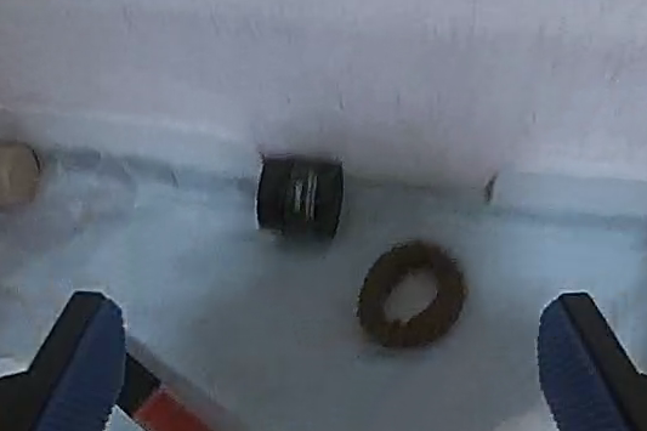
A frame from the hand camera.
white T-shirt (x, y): Not in view.
the black cylindrical cap span across: 36 mm.
